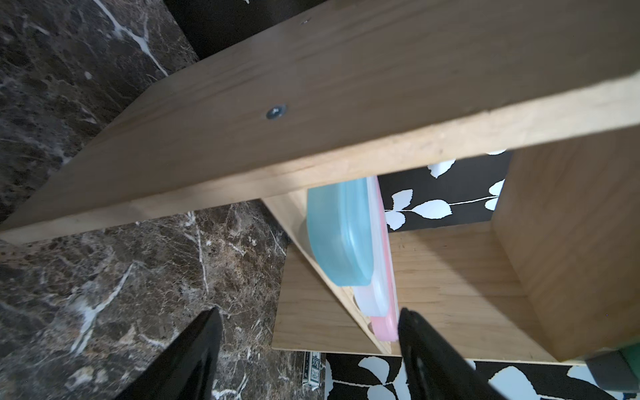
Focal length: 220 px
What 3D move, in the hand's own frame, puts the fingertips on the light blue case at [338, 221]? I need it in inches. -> 0.5 to the right, 1.1 up and 1.1 forward
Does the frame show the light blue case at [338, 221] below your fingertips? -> Nope.
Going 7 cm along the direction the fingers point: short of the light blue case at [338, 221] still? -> Nope.
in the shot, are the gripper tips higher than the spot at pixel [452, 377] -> Yep.
